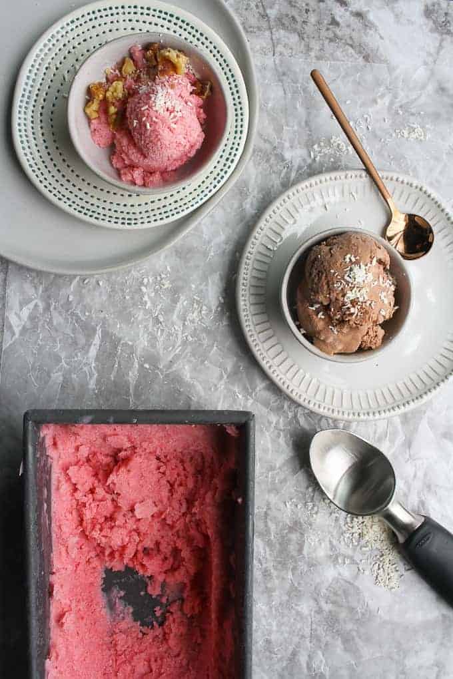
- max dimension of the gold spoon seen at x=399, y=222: 137 mm
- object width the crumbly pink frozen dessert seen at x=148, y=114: 70 mm
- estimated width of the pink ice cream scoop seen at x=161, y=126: 49 mm
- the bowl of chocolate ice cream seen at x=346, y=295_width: 80 mm
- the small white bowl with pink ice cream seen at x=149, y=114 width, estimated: 97 mm
